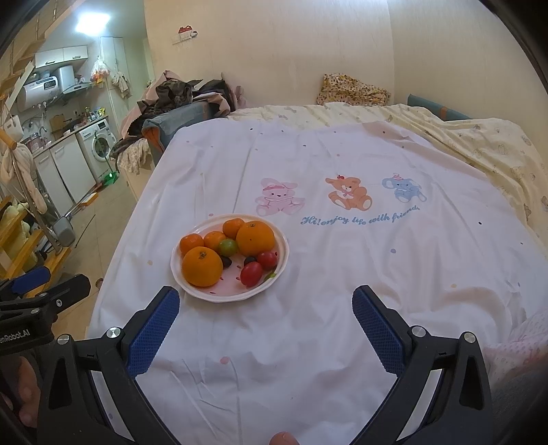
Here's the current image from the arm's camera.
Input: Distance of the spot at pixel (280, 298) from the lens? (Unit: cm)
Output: around 29.0 centimeters
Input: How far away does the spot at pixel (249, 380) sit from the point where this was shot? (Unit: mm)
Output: around 192 millimeters
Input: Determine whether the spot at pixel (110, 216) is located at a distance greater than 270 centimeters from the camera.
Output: no
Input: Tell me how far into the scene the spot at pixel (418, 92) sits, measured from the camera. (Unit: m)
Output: around 1.130 meters
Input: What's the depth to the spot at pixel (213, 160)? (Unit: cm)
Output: around 64.0 centimeters
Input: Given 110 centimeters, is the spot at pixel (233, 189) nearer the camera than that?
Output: yes
